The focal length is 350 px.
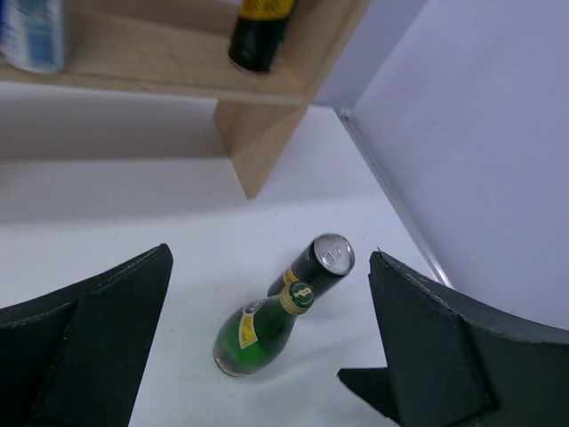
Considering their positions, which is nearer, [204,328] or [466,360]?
[466,360]

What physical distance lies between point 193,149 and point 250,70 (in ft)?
0.765

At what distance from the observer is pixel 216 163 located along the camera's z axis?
600mm

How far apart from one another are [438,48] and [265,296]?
24.45 inches

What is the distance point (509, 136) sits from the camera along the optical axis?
0.620m

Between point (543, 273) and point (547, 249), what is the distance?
4.3cm

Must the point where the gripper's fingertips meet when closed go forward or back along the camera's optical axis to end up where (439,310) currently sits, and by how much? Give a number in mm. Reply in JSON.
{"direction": "back", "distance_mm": 65}

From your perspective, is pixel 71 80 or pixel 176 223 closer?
pixel 71 80

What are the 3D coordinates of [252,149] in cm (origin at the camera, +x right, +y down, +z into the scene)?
(-5.0, -10.6, 55.9)

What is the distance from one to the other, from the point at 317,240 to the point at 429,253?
0.425 m

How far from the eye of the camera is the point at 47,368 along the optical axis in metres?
0.073

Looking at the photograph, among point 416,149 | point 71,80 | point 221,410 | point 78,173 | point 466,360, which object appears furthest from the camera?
point 416,149

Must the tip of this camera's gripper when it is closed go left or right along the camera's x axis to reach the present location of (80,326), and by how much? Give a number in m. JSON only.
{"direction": "left", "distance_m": 0.044}

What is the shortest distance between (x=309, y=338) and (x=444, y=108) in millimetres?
547

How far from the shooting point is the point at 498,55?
2.049ft

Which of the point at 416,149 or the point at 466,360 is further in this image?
the point at 416,149

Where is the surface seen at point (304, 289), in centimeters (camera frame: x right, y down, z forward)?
(1.8, 6.4, 30.2)

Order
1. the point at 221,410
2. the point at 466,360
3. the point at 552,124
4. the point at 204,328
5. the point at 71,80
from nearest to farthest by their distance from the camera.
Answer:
the point at 466,360, the point at 71,80, the point at 221,410, the point at 204,328, the point at 552,124

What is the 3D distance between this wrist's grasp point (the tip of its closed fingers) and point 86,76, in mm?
264

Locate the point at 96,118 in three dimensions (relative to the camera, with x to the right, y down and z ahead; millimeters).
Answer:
(-294, -153, 543)

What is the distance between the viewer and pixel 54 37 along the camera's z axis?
264 millimetres

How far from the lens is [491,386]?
0.207 feet

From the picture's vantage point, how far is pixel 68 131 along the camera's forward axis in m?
0.509

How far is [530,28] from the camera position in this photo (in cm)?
58.1

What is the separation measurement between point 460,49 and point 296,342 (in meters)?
0.636

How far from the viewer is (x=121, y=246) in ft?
1.465

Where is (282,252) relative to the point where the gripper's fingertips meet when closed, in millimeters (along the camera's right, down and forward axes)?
(5, 40, 403)
